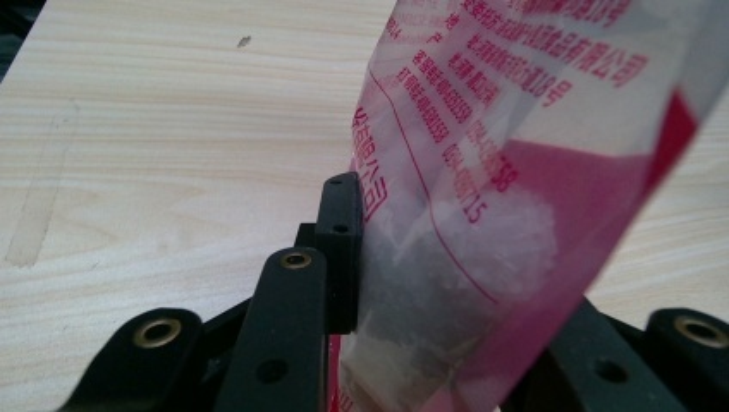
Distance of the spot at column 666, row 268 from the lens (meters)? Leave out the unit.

0.192

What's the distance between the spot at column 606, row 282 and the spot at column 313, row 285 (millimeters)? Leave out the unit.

168

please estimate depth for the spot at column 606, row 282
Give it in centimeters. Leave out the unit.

17.8

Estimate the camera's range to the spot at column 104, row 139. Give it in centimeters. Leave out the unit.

16.5

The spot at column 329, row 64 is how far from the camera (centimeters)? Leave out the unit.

24.0

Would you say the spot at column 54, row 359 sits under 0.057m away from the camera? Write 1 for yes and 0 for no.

0

